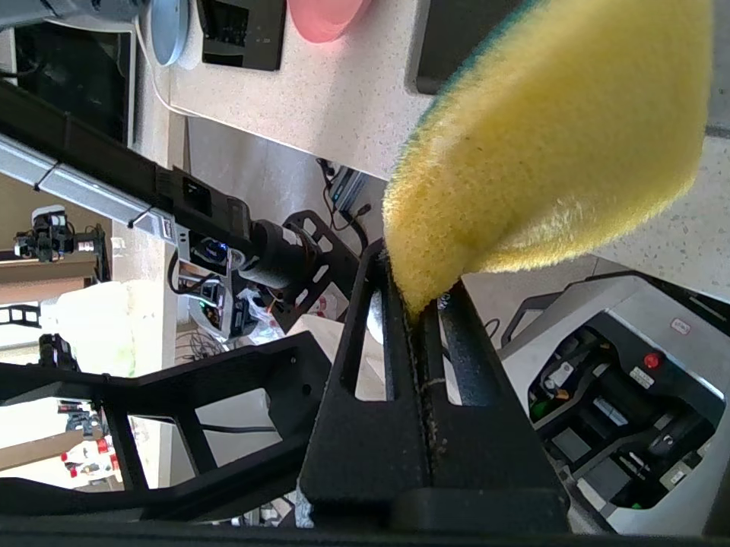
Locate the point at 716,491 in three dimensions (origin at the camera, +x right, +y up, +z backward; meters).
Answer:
(0.623, -0.386, -0.866)

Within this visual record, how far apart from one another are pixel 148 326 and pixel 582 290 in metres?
1.176

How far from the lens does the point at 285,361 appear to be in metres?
0.345

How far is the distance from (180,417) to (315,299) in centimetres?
38.0

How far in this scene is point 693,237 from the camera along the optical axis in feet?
1.104

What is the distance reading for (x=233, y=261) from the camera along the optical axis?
0.621 metres

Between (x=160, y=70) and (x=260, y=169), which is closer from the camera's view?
(x=160, y=70)

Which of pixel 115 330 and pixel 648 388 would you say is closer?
pixel 648 388

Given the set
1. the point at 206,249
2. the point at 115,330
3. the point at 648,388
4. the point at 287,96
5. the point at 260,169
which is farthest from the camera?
the point at 260,169

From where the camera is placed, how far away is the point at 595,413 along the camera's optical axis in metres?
1.024

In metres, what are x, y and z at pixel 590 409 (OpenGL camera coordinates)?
(0.473, -0.285, -1.029)

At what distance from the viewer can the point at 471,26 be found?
0.491 m

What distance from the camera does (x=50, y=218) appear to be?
219.9 centimetres

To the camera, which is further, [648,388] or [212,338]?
[212,338]

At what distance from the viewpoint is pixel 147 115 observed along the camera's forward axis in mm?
1285

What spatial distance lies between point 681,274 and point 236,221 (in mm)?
463

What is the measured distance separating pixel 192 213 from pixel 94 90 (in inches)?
40.17

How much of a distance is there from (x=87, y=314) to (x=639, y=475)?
164.5 centimetres

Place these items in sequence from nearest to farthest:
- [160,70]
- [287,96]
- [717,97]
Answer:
[717,97] < [287,96] < [160,70]

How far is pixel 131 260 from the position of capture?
157.4cm

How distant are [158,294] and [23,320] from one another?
1.311 m

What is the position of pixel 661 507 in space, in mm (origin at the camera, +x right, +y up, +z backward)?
(568, -449, -934)

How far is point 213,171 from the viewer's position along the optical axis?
3.233m
